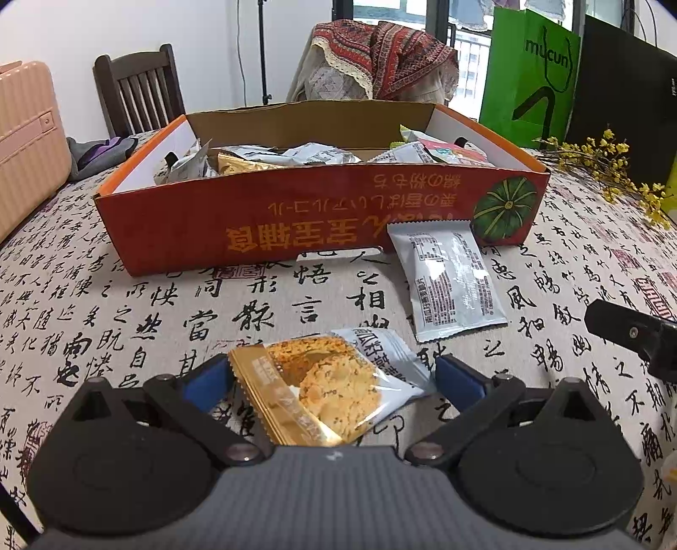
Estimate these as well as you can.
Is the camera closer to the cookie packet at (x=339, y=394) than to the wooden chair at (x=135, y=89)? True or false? true
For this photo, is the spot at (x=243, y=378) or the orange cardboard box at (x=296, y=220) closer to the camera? The spot at (x=243, y=378) is nearer the lens.
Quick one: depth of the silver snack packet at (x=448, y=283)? Approximately 17.9 cm.
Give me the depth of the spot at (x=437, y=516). Roughly 4.0 cm from the viewpoint.
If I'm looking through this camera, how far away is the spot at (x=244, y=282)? 20.2 cm or so.
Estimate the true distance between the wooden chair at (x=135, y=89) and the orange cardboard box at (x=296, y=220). Around 90.8 cm, point to point.
